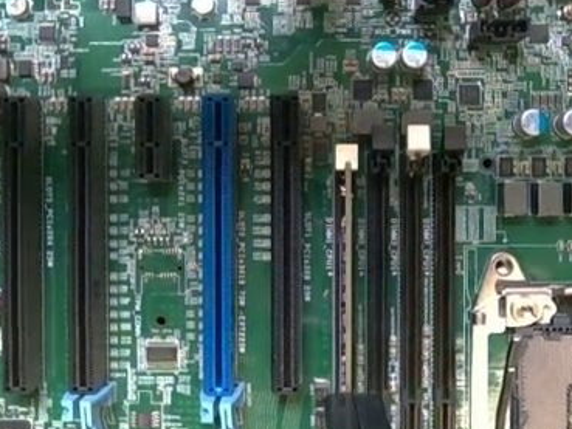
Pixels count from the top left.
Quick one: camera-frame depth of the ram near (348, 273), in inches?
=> 7.3 in
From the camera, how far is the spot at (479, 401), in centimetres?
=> 19.1 cm
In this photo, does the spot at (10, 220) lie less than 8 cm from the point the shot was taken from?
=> No
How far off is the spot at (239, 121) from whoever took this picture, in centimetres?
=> 19.1 cm
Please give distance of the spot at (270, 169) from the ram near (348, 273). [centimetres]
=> 3.9 cm
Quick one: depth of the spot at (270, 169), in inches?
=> 7.2 in
